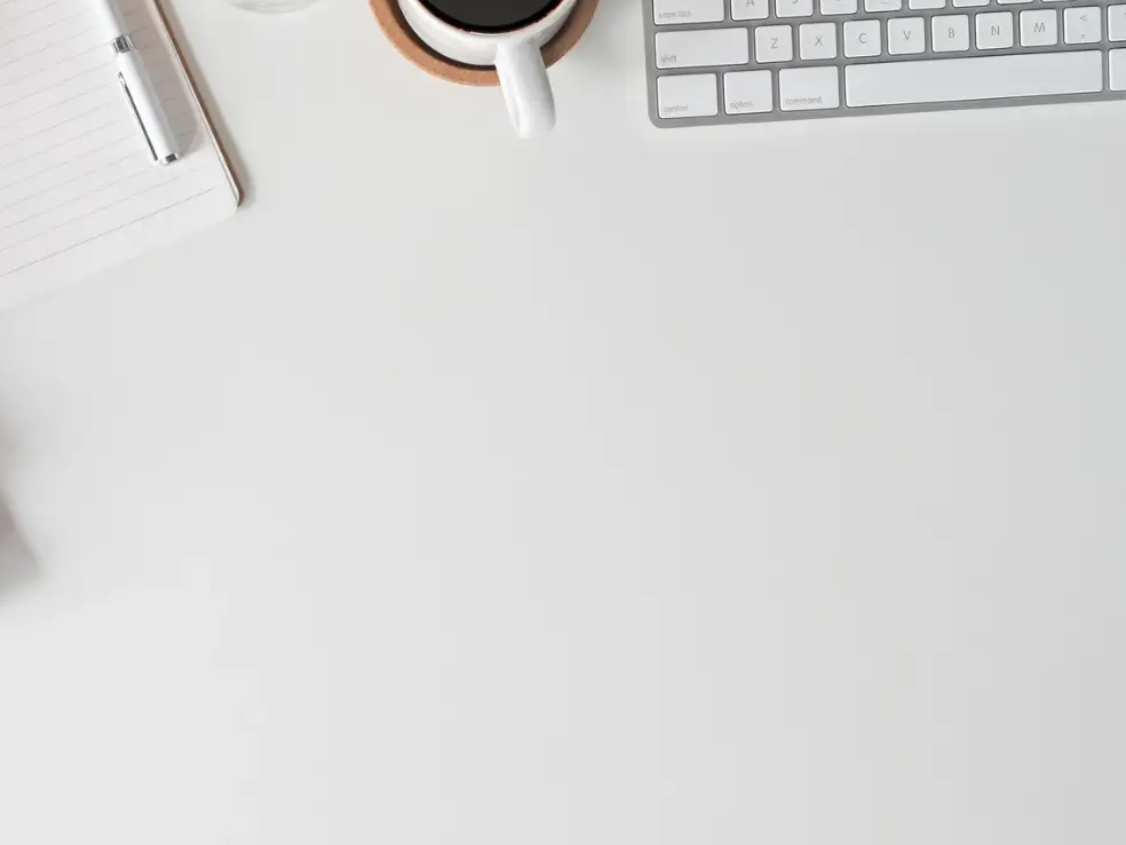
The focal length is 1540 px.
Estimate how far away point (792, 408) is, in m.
0.58
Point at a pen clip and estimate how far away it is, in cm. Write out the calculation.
Pixel: (139, 118)
Edge pixels: (119, 74), (156, 160)
Span in the image = √((156 − 119)² + (160 − 74)²) = 94 px
Actual span ≈ 3.3 cm
Distance = focal length × actual span / span in the image = 1540 × 3.3 / 94 = 54.1 cm
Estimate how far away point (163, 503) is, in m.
0.57
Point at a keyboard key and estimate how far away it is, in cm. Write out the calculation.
Pixel: (975, 77)
Edge pixels: (846, 86), (1101, 71)
Span in the image = √((1101 − 846)² + (86 − 71)²) = 255 px
Actual span ≈ 9.1 cm
Distance = focal length × actual span / span in the image = 1540 × 9.1 / 255 = 55.0 cm
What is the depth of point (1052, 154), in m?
0.57
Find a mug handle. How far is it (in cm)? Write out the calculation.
Pixel: (525, 87)
Edge pixels: (513, 41), (539, 134)
Span in the image = √((539 − 513)² + (134 − 41)²) = 97 px
Actual span ≈ 3.1 cm
Distance = focal length × actual span / span in the image = 1540 × 3.1 / 97 = 49.2 cm
